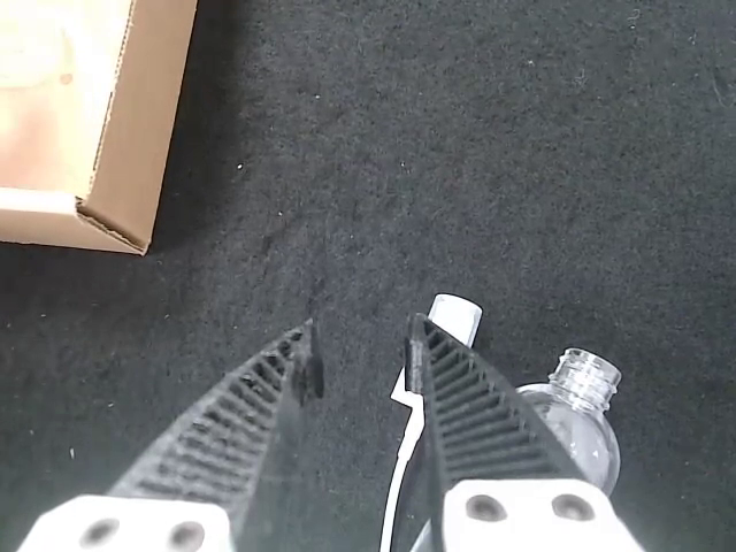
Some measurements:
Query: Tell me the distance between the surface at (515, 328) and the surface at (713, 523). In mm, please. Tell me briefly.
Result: roughly 94 mm
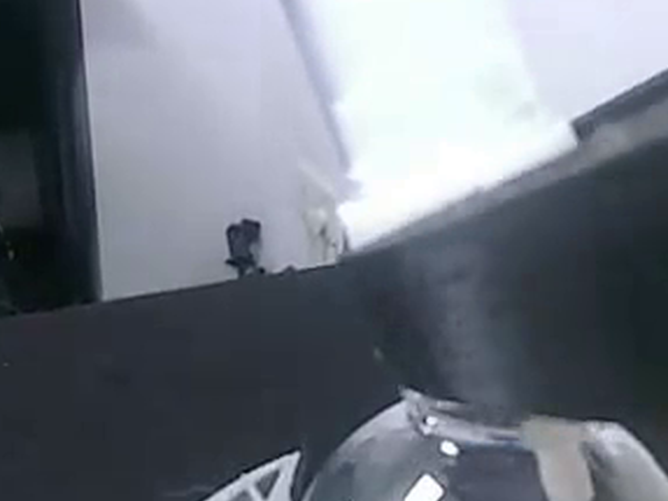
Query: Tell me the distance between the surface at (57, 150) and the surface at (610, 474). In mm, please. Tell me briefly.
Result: roughly 1679 mm
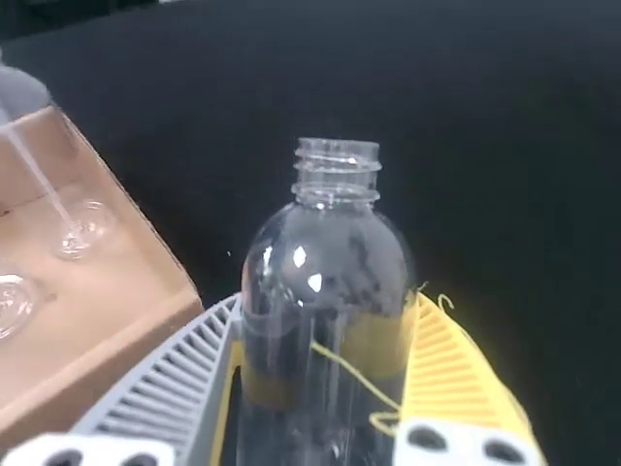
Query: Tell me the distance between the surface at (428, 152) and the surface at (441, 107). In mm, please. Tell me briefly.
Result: roughly 55 mm
